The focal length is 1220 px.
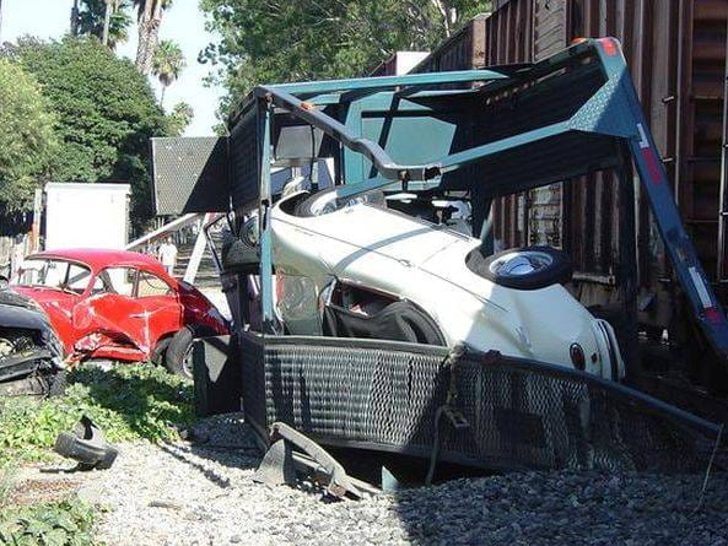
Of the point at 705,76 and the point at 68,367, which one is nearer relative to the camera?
the point at 705,76

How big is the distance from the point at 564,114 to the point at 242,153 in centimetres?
237

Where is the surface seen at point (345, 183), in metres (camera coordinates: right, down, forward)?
(-0.13, -0.61, 8.32)

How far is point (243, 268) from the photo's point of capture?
329 inches

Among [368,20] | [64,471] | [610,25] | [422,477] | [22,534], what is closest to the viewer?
[22,534]

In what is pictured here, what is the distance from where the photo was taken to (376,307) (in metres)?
6.91

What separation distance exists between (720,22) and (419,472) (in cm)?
374

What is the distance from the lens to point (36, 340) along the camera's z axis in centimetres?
1035

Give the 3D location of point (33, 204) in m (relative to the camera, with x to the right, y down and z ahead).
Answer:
(-11.82, -2.46, 43.69)

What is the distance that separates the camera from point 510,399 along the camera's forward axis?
595 cm

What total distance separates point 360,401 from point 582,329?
4.04 feet

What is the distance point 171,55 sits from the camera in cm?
7386

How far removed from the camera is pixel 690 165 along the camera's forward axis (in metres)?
8.27

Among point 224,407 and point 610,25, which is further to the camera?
point 610,25

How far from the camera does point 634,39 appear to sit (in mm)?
9269

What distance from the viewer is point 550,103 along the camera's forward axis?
7960 mm

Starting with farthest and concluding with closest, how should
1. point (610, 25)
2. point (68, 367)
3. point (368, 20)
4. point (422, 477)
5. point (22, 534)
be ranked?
1. point (368, 20)
2. point (68, 367)
3. point (610, 25)
4. point (422, 477)
5. point (22, 534)

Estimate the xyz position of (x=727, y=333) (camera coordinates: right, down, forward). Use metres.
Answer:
(1.79, 0.30, 6.06)

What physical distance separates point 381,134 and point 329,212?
142 cm

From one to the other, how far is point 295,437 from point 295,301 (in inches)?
41.1

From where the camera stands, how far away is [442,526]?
18.4 feet

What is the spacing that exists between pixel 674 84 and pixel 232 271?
3.36 meters

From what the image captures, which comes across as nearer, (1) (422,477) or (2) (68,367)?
(1) (422,477)
